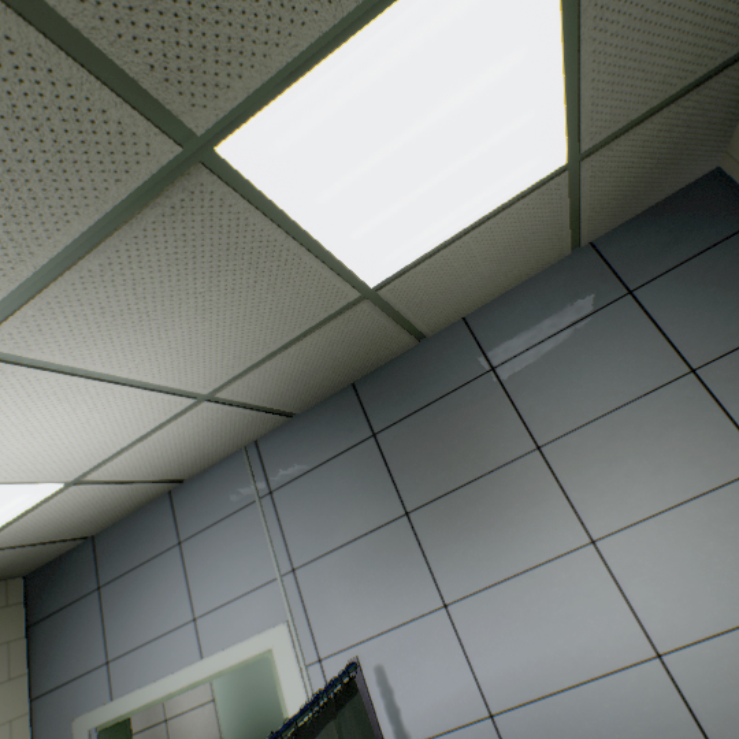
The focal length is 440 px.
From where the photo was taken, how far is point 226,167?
1.18 m

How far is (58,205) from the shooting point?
1095 millimetres

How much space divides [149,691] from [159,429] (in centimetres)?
187

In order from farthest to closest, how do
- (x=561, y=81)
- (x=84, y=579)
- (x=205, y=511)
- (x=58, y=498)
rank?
(x=84, y=579)
(x=205, y=511)
(x=58, y=498)
(x=561, y=81)

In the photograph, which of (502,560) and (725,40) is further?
(502,560)

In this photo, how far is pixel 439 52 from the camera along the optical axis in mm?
1090

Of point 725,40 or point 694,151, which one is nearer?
point 725,40

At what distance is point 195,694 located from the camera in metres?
6.56

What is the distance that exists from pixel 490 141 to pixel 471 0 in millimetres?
473

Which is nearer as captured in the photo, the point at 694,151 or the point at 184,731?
the point at 694,151

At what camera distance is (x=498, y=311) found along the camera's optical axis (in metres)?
2.51

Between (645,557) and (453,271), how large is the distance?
5.18 feet

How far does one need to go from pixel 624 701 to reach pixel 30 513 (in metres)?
3.24

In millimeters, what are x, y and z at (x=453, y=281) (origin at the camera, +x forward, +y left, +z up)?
(2174, -430, 451)

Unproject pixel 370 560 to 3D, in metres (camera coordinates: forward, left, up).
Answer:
(2.55, -0.01, -1.07)

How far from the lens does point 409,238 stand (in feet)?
5.69

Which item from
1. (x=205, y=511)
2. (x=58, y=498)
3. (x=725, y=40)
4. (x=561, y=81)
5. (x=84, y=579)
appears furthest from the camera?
(x=84, y=579)

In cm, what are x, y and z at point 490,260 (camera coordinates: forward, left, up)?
(213, -61, 55)

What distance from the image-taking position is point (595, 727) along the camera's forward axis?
1961 mm

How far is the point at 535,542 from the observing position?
7.22ft

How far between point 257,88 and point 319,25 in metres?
0.20

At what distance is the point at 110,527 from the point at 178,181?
322cm

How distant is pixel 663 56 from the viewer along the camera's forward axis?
137 centimetres
